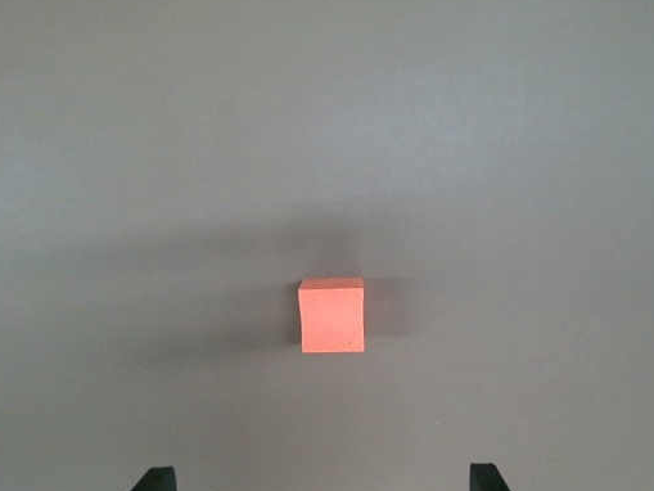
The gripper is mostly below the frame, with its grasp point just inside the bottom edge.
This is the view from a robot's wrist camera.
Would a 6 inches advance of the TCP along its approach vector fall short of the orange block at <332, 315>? yes
